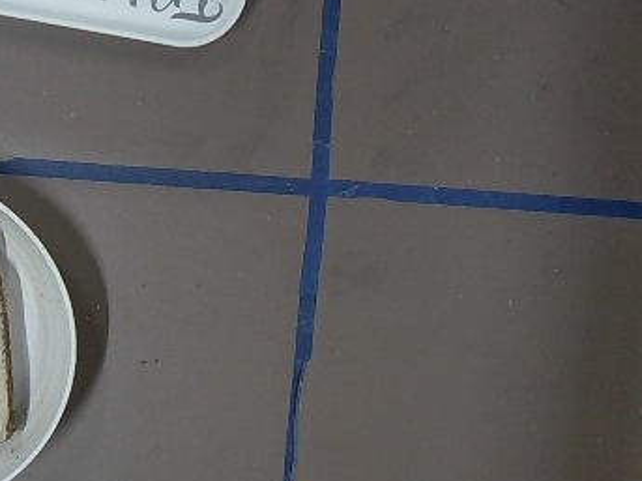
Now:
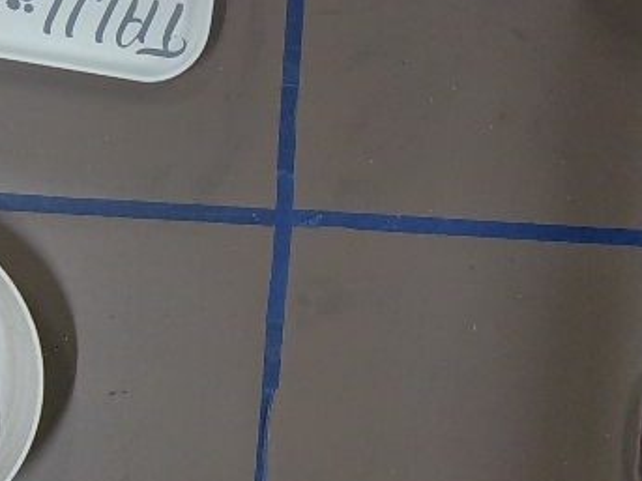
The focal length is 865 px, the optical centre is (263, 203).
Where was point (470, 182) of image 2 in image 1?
[510, 154]
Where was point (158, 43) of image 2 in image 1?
[193, 8]
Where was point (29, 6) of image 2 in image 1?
out of view
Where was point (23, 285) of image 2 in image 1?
[55, 252]
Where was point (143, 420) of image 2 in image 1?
[174, 389]
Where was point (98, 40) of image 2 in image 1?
[132, 3]
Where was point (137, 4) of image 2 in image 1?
out of view
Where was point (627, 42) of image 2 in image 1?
out of view
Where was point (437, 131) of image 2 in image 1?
[477, 101]
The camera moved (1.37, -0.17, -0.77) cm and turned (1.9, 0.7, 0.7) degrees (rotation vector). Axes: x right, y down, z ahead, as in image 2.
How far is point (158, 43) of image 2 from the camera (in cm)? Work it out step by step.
Same point in image 1: (193, 8)
Lens distortion: small
Without the rotation = (193, 8) rotated by (-1.9, -0.7, -0.7) degrees = (181, 39)
Disparity in x = 181 - 158 = 23 px
Pixels from centre = 181 - 263 = -82 px
Depth = (focal length · move right - pixels from centre · move ahead) / disparity = (865 · 1.37 - (-82) · (-0.77)) / 23 = (1185.05 - 63.14) / 23 = 1121.91 / 23 = 48.8 cm
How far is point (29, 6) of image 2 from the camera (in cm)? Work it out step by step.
Same point in image 1: out of view, so can't triangulate
Depth by eye ≈ 49.2 cm
